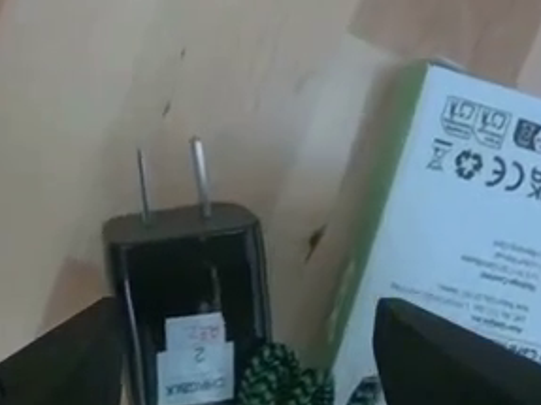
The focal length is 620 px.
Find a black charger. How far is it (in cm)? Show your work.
Pixel: (187, 309)
Opposite edges: (114, 292), (265, 266)
Size in the image = sqrt((265 - 114)^2 + (292 - 266)^2) = 153 px
Physical size ≈ 3.0 cm
Distance = focal length * physical size / size in the image = 620 * 3.0 / 153 = 12.2 cm
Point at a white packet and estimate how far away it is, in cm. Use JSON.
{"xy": [524, 279], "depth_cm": 14.7}
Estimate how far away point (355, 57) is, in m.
0.149
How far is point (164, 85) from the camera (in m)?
0.144
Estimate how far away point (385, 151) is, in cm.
14.8
